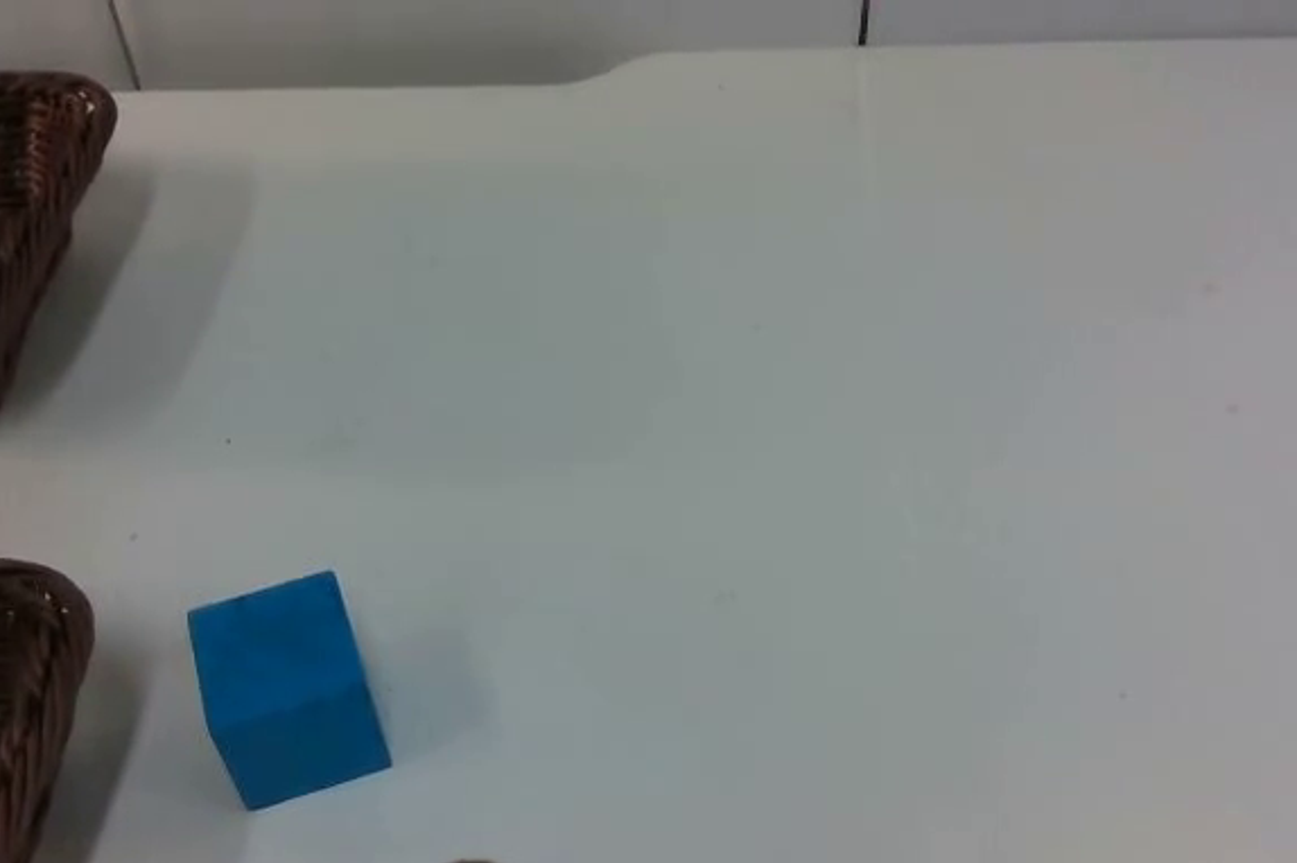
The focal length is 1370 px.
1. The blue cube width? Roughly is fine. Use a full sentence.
A grasp on the blue cube requires a jaw opening of about 0.05 metres.
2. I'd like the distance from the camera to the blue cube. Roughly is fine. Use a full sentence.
The blue cube has a depth from the camera of 0.42 metres.
